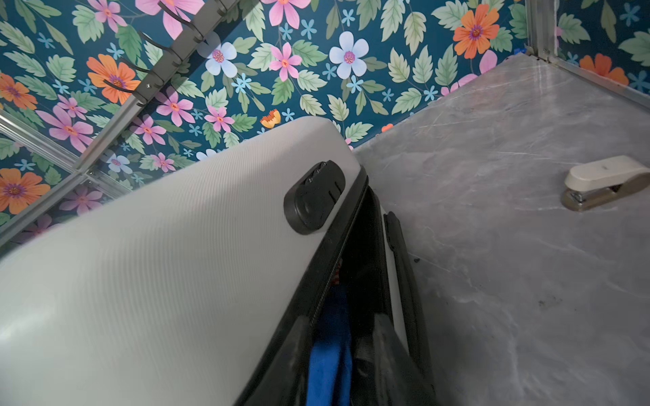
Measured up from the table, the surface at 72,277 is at 28.5 centimeters.
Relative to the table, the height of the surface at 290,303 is 20.6 centimeters.
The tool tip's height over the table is 21.1 centimeters.
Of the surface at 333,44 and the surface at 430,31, the surface at 333,44 is higher.
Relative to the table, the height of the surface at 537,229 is 0.0 centimeters.
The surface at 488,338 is 0.0 centimeters above the table.
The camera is 29.4 centimeters above the table.
